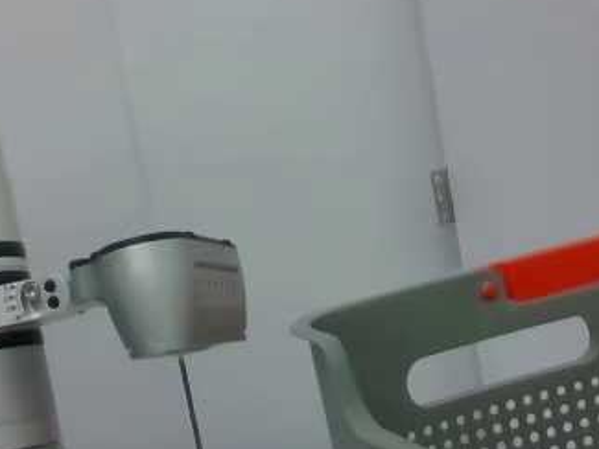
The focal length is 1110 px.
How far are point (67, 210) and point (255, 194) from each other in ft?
0.518

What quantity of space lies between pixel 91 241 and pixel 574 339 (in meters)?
0.389

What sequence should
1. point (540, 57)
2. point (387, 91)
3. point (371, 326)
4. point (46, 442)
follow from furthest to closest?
point (387, 91) → point (540, 57) → point (371, 326) → point (46, 442)

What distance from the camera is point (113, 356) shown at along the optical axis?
92.4 cm

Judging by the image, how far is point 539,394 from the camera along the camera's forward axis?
0.614 m

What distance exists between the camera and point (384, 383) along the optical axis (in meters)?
0.578

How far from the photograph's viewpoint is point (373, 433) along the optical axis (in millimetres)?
468

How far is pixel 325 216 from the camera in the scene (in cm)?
95.2

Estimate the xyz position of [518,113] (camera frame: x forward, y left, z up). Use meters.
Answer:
(0.837, -0.158, 0.081)

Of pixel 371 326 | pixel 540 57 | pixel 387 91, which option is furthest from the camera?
pixel 387 91

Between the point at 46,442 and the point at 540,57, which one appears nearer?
the point at 46,442

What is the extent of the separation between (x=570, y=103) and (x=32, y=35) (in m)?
0.419

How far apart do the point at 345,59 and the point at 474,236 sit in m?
0.182

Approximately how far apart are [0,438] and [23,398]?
19 mm

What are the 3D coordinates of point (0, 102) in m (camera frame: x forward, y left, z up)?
(0.893, 0.241, 0.100)

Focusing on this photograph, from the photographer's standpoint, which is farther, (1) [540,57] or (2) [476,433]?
(1) [540,57]

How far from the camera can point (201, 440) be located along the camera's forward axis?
3.108 feet

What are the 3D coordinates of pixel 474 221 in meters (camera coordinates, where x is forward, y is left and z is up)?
(0.910, -0.139, 0.002)

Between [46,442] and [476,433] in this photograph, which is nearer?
[46,442]

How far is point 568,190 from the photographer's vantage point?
0.799m

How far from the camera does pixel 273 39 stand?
36.75 inches

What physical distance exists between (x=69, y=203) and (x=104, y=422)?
0.615ft

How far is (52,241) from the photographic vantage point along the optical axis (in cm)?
90.8
